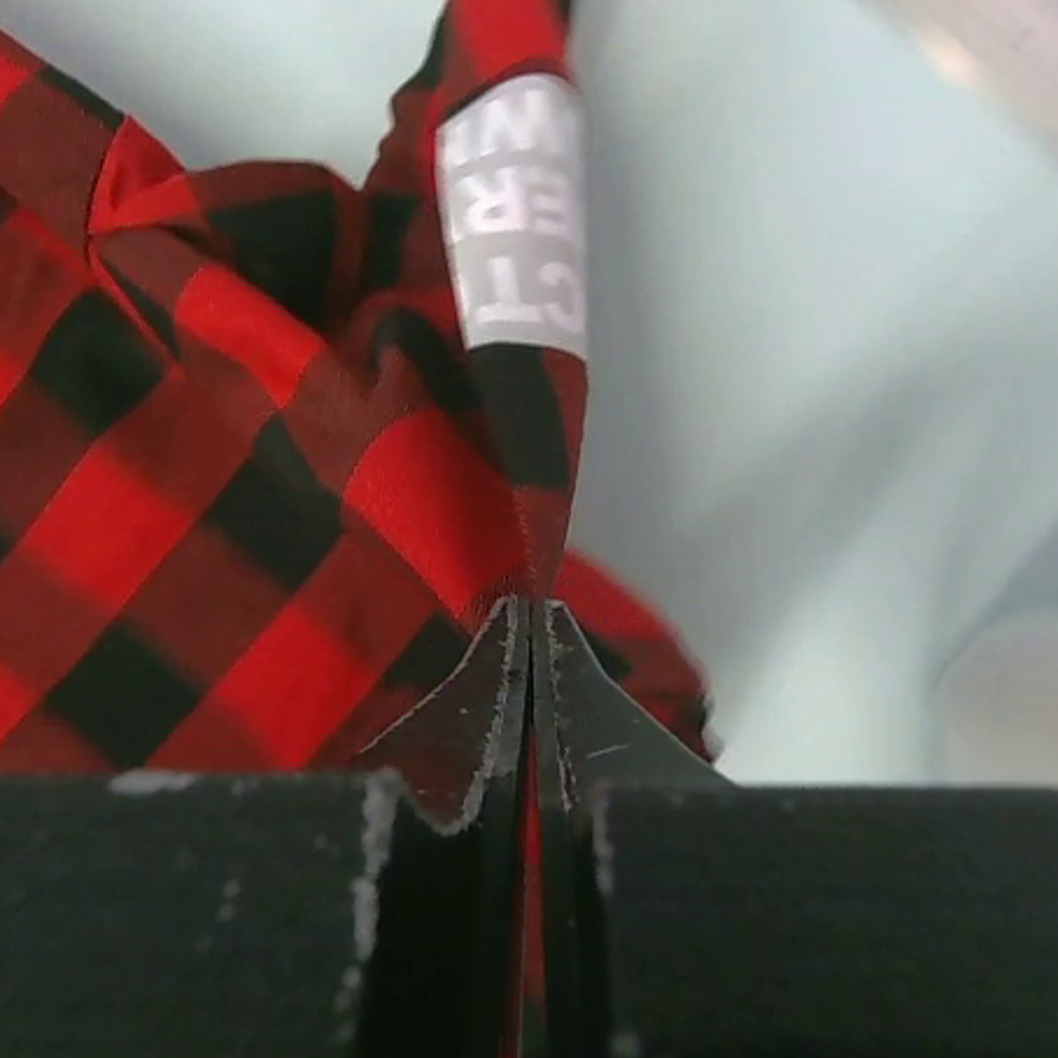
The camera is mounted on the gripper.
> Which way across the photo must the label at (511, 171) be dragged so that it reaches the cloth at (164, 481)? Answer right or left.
Left
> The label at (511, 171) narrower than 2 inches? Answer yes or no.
Yes
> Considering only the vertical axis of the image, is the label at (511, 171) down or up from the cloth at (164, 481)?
Up
